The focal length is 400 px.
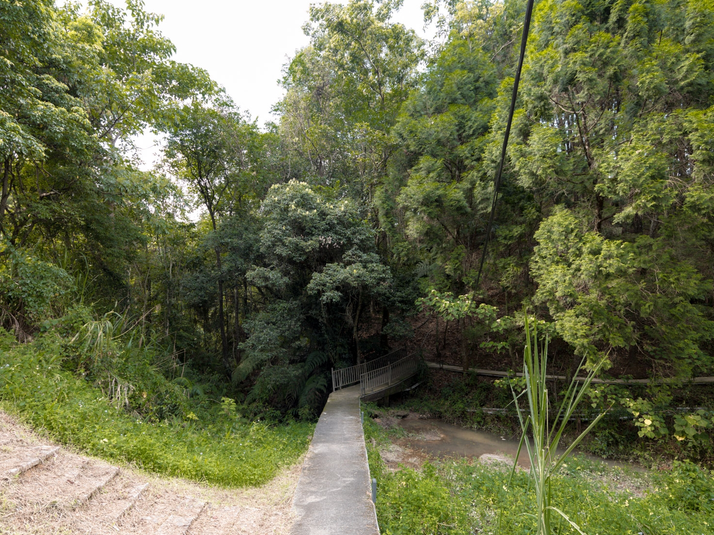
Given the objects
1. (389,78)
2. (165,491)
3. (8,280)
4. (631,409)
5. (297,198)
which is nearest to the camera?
(165,491)

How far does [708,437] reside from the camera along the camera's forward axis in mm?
6867

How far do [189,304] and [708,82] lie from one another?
536 inches

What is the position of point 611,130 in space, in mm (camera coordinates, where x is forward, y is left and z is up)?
(7343, -4683, 2529)

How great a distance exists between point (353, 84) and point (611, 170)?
10.0m

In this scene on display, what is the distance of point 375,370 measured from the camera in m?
10.8

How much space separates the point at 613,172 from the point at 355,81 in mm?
10151

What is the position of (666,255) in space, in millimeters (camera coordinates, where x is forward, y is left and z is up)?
(6801, -5322, 203)

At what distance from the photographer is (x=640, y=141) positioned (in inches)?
251

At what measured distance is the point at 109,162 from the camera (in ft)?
25.8

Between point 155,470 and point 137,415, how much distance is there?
167 cm

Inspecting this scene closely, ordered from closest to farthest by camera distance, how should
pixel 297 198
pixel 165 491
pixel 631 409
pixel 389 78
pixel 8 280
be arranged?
pixel 165 491 → pixel 8 280 → pixel 631 409 → pixel 297 198 → pixel 389 78

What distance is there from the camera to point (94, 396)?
5435mm

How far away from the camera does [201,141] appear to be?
38.9ft

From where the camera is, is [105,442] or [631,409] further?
[631,409]

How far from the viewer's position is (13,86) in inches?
221

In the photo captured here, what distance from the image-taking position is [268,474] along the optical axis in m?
5.36

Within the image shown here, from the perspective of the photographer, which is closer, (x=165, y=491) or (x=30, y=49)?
(x=165, y=491)

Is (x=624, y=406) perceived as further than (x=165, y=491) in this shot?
Yes

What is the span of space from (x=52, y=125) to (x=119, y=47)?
516 cm

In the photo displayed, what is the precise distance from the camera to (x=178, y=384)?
784 centimetres

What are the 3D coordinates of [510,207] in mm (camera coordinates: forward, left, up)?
(9729, -3762, 1464)

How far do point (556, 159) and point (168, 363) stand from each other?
887 cm
